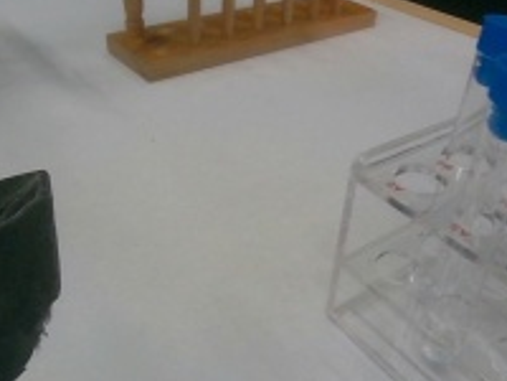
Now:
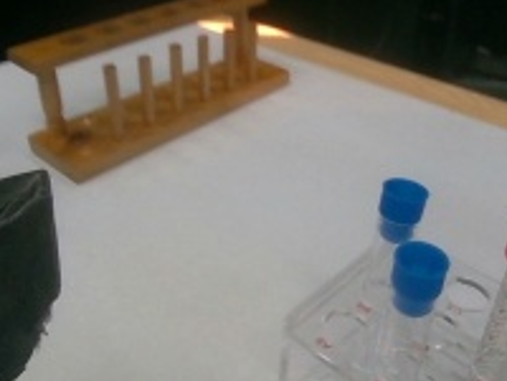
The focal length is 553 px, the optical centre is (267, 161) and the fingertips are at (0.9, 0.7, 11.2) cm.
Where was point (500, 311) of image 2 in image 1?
out of view
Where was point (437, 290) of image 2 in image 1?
out of view
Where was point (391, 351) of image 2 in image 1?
[475, 192]
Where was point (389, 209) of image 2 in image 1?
[487, 41]
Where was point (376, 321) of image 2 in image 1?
[458, 178]
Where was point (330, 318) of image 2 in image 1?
[405, 172]
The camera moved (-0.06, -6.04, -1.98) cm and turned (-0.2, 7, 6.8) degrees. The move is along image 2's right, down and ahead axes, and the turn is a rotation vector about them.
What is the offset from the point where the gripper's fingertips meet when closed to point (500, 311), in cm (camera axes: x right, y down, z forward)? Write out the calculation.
In image 1: out of view, so can't triangulate
Estimated depth ≈ 17.2 cm
Right of the camera = (x − centre x) × depth / focal length = (500 − 267) × 17.2 / 553 = 7.2 cm
Down from the camera = (y − centre y) × depth / focal length = (311 − 161) × 17.2 / 553 = 4.7 cm
From the fingertips = (right, down, depth) − fingertips = (7.2, 4.7, 17.2) − (0.9, 0.7, 11.2) = (6.3, 4.0, 6.0) cm
If I closed now, would that point be between the fingertips? no
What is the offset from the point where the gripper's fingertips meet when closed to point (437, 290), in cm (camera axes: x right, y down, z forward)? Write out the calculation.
In image 1: out of view, so can't triangulate
Estimated depth ≈ 16.1 cm
Right of the camera = (x − centre x) × depth / focal length = (437 − 267) × 16.1 / 553 = 4.9 cm
Down from the camera = (y − centre y) × depth / focal length = (290 − 161) × 16.1 / 553 = 3.8 cm
From the fingertips = (right, down, depth) − fingertips = (4.9, 3.8, 16.1) − (0.9, 0.7, 11.2) = (4.0, 3.1, 4.9) cm
If I closed now, would that point be between the fingertips? no
